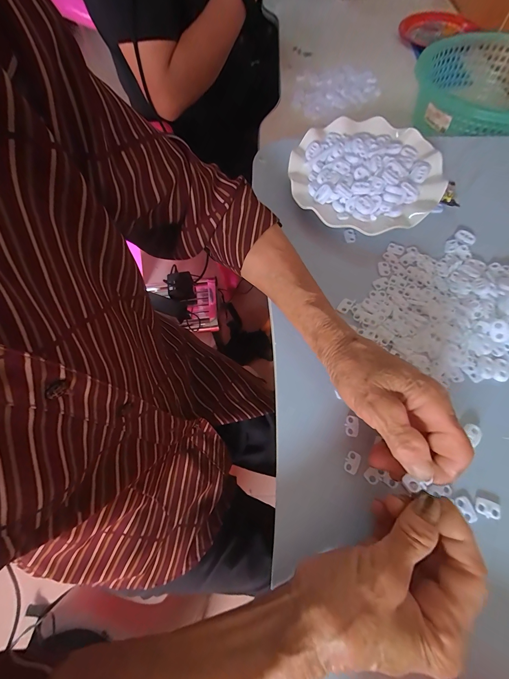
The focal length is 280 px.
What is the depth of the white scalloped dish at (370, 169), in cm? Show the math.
Edge pixels: (290, 187), (453, 187)
Actual size ≈ 19.9 cm
Size in pixels = 453 - 290 = 163 px
Distance from the camera = focal length · actual size / size in pixels = 280 · 19.9 / 163 = 34.2 cm
